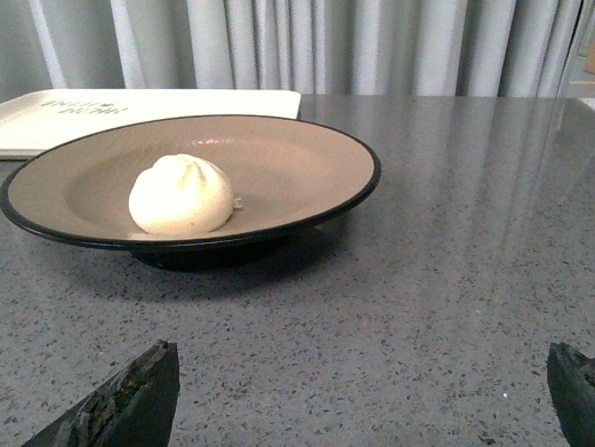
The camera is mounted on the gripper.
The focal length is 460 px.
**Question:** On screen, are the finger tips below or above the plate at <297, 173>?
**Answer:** below

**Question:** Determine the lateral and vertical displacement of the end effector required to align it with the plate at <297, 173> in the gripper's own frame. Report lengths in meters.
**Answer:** left 0.021 and down 0.043

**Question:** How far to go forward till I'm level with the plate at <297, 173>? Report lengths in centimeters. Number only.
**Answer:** 23.3

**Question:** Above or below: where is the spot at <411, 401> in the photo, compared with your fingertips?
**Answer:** below

